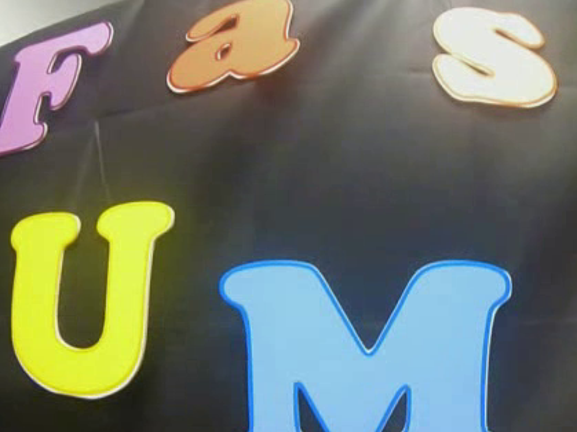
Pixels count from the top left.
what is distance of pixel 424,374 to the camera
Use inches. Leave out the unit.
Answer: 17.4
is pixel 76,51 nearer to camera compared to pixel 420,84
(Y/N)
Answer: N
How far does the camera sit from pixel 212,168 (inches)? Leave out the unit.
Answer: 23.1
